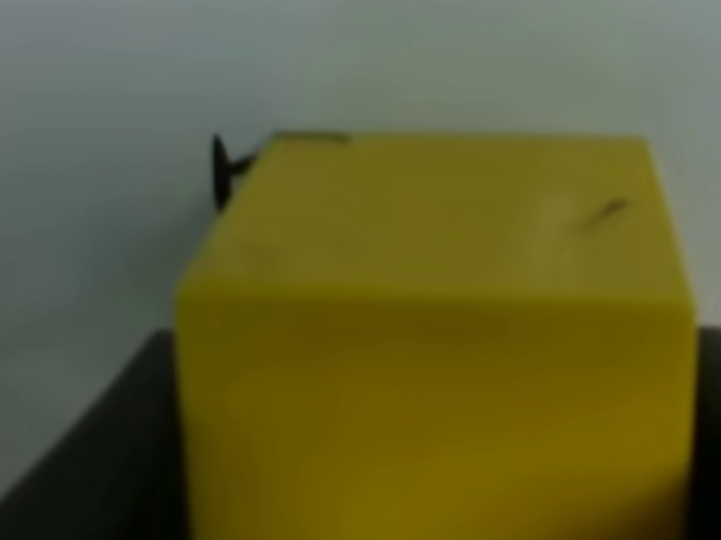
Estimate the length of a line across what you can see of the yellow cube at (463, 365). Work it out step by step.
True size ≈ 3.9 cm
Opposite edges: (179, 365), (694, 365)
Size in the image = 694 − 179 = 515 px
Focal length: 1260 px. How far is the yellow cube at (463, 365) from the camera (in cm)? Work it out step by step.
Depth = focal length × true size / size in the image = 1260 × 3.9 / 515 = 9.5 cm
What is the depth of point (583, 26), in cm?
14.5
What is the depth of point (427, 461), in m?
0.097
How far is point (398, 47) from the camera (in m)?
0.147
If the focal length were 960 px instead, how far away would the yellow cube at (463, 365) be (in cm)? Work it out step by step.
Depth = focal length × true size / size in the image = 960 × 3.9 / 515 = 7.3 cm
